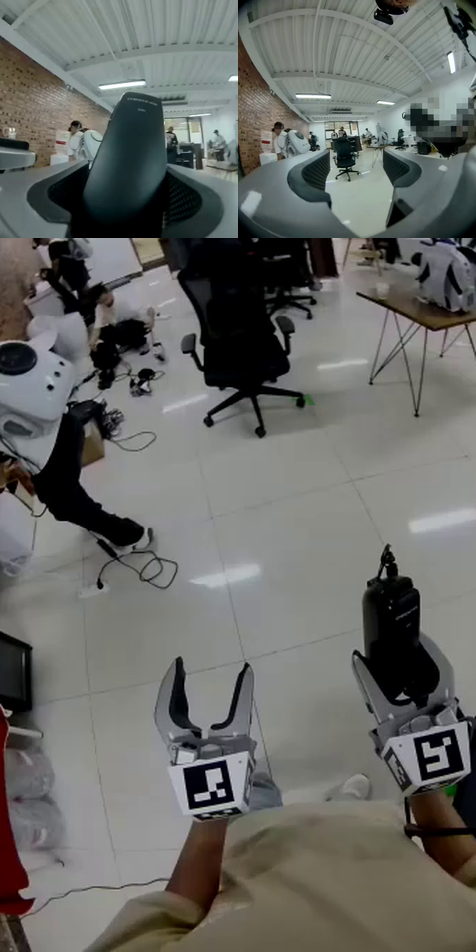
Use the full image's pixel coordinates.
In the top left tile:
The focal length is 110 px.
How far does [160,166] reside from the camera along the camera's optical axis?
0.088 m

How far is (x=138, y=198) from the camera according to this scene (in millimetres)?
74

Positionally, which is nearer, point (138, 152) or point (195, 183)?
point (195, 183)

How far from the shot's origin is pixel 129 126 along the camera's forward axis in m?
0.101

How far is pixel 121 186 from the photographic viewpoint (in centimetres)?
7.9

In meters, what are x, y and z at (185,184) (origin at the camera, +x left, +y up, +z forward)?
(-0.045, -0.046, 0.063)

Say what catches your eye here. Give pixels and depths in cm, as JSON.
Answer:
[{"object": "telephone", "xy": [129, 164], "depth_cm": 8.8}]

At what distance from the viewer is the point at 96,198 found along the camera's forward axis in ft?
0.246

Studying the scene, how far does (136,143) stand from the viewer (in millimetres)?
96

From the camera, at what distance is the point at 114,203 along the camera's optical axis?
7.3 centimetres

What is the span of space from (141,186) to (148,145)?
3.4 cm

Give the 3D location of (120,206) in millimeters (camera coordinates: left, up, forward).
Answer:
(0, -65, 71)

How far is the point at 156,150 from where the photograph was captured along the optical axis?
0.310 ft

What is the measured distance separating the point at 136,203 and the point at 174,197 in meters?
0.031

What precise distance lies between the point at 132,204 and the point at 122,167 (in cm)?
2.9
